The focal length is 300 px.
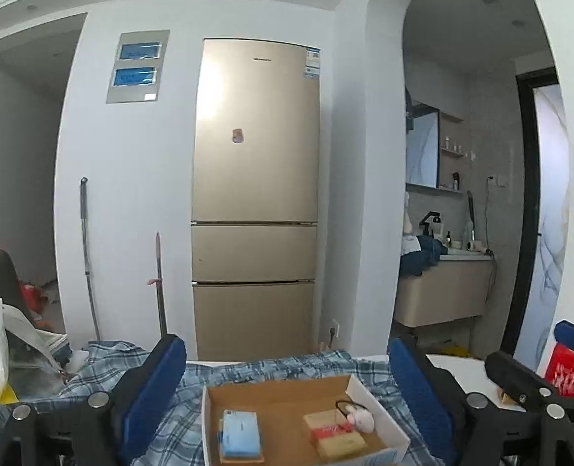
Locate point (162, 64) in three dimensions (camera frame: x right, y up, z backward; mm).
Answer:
(-739, 1023, -1501)

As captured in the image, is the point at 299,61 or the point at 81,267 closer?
the point at 299,61

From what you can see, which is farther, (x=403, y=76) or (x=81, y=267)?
(x=81, y=267)

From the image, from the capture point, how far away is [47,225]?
9.244 feet

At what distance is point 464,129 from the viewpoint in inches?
78.84

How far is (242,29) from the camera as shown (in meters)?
1.588

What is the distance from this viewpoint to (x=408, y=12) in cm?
143.3

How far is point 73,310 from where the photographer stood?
4.922 ft

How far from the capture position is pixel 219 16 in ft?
5.058

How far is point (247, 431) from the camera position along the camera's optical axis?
11.69 inches

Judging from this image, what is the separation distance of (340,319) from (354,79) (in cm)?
133.9

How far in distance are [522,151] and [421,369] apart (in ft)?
7.399

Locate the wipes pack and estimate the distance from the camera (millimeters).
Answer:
(241,432), 292 millimeters

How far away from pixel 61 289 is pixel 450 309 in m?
2.398

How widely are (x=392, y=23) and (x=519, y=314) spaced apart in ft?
6.584

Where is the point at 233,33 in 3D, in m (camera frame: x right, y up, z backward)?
(-0.330, 1.255, -1.580)

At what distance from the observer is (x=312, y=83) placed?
1219mm

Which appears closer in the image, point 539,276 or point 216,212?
point 216,212
